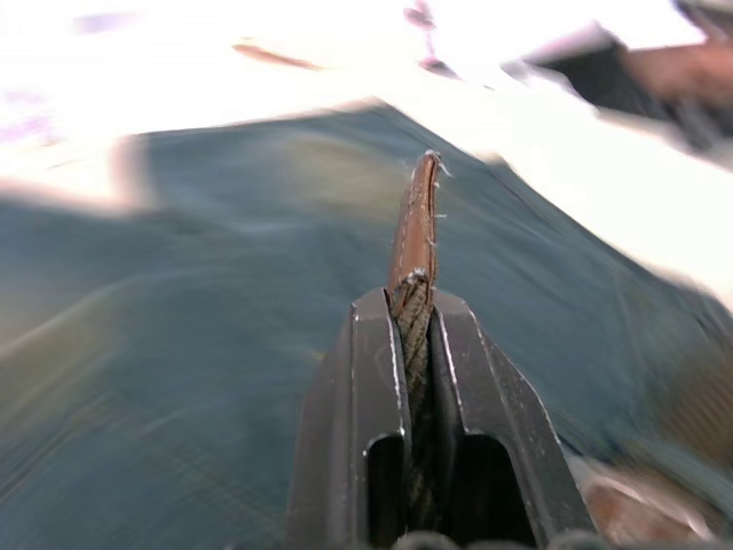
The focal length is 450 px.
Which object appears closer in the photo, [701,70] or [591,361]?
[591,361]

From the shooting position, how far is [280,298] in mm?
254

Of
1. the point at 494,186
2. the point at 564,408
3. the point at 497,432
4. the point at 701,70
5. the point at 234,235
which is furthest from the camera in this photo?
the point at 701,70

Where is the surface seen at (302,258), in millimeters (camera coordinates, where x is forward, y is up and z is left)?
(278, 10, 38)

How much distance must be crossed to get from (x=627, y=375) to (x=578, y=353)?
0.03 metres

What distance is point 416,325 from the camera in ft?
0.24

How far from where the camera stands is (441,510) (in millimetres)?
63

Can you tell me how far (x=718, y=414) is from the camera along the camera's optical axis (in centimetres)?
21.8

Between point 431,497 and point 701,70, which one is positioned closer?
point 431,497

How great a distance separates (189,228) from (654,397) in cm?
28.3

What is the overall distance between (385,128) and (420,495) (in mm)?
412

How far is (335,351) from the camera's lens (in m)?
0.07

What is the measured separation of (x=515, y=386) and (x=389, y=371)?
0.062ft

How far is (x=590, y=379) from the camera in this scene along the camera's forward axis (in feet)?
0.75

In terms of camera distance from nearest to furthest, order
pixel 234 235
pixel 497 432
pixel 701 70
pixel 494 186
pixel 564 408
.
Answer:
pixel 497 432 → pixel 564 408 → pixel 234 235 → pixel 494 186 → pixel 701 70

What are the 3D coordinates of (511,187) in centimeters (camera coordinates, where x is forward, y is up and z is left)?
(36.9, 7.2, -12.0)

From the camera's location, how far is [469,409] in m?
0.06

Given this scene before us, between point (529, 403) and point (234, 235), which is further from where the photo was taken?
point (234, 235)

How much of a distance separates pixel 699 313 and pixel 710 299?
19mm

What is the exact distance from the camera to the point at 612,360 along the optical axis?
24.1cm

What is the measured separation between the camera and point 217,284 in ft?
0.84

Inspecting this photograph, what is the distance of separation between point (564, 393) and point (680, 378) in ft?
0.23

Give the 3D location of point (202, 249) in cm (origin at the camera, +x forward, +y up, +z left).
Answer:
(27.7, 1.6, 9.9)
